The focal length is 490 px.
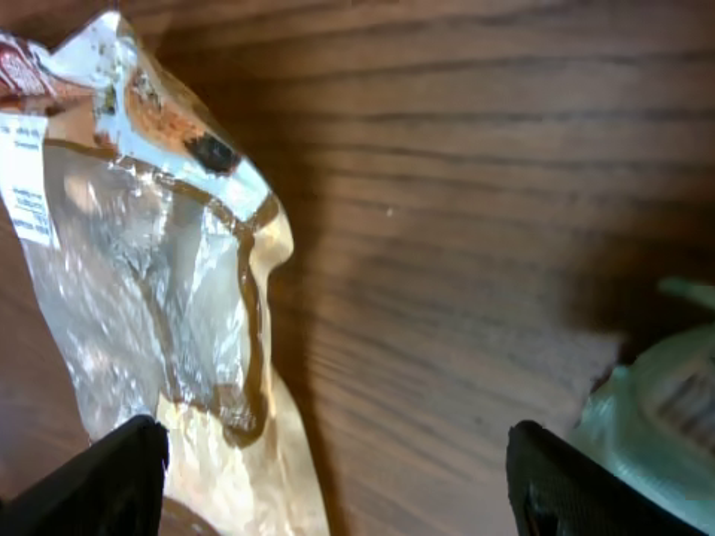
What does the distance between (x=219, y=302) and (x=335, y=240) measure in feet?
0.122

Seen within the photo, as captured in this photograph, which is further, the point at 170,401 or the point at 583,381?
the point at 170,401

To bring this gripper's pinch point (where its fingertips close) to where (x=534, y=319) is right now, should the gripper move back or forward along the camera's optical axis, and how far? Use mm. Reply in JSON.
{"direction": "forward", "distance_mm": 19}

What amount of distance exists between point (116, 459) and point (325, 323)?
0.081m

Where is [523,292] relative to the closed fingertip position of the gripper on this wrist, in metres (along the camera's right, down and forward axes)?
(0.041, -0.029, 0.018)

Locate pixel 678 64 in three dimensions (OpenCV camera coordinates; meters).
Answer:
(0.056, -0.035, 0.084)

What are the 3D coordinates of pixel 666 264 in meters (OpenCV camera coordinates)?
(0.061, -0.001, 0.096)

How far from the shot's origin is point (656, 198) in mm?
93

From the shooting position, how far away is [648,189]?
0.093m

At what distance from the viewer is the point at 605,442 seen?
0.097 meters

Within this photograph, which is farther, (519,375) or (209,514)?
(209,514)

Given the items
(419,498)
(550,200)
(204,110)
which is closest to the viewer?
(550,200)

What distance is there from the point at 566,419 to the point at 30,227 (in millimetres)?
172

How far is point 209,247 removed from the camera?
0.425ft

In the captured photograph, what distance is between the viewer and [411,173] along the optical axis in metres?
0.117

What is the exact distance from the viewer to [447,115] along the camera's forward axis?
10.8 cm

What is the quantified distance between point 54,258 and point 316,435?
108 mm

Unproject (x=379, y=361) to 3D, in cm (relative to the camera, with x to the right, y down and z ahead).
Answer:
(0.6, 2.8, 14.4)

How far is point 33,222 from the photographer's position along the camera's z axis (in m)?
0.155

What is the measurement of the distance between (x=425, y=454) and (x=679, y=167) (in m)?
0.103

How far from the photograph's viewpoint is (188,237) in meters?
0.131

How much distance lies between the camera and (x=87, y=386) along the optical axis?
7.36 inches

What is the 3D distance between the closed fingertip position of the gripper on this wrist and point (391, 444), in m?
0.064

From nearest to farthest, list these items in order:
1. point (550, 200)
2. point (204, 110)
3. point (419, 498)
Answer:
point (550, 200) → point (204, 110) → point (419, 498)

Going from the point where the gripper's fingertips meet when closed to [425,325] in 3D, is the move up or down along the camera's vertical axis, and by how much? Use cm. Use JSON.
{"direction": "up", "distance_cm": 1.9}

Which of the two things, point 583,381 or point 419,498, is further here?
point 419,498
